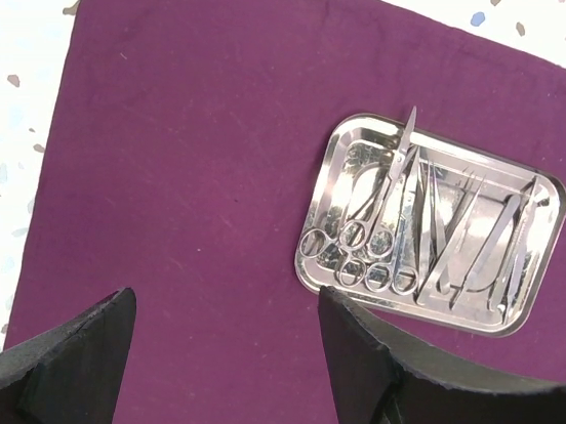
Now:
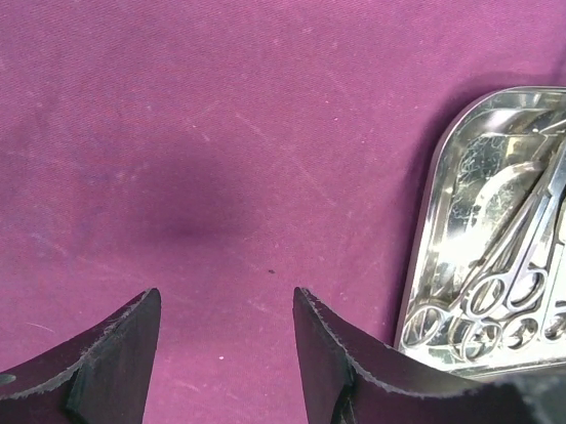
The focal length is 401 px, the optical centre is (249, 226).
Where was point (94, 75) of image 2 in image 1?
[171, 82]
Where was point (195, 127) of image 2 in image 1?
[210, 114]
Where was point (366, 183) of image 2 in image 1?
[292, 161]
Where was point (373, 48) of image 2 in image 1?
[299, 95]
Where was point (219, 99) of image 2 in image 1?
[224, 104]
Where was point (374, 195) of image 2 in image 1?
[296, 168]
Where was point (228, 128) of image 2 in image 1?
[225, 118]
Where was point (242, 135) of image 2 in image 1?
[231, 123]
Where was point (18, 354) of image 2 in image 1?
[91, 216]
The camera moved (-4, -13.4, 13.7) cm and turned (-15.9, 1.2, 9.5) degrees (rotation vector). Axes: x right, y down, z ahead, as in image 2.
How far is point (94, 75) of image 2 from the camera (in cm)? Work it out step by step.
Same point in image 1: (171, 82)
Lens distortion: small
Without the rotation = (171, 82) rotated by (15.9, -1.2, -9.5) degrees = (113, -43)
Parallax in y = -43 − 75 = -118 px
Pixels from centre = -43 − 226 = -269 px
Depth = (focal length × move down − pixels from centre × move ahead) ÷ parallax = (401 × (-13.4) − (-269) × 13.7) ÷ (-118) = (-5373.4 − (-3685.3)) ÷ (-118) = -1688.1 ÷ (-118) = 14.3 cm
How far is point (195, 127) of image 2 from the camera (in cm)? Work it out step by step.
Same point in image 1: (210, 114)
Lens distortion: small
Without the rotation = (210, 114) rotated by (15.9, -1.2, -9.5) degrees = (166, -9)
Parallax in y = -9 − 127 = -136 px
Pixels from centre = -9 − 226 = -235 px
Depth = (focal length × move down − pixels from centre × move ahead) ÷ parallax = (401 × (-13.4) − (-235) × 13.7) ÷ (-136) = (-5373.4 − (-3219.5)) ÷ (-136) = -2153.9 ÷ (-136) = 15.8 cm
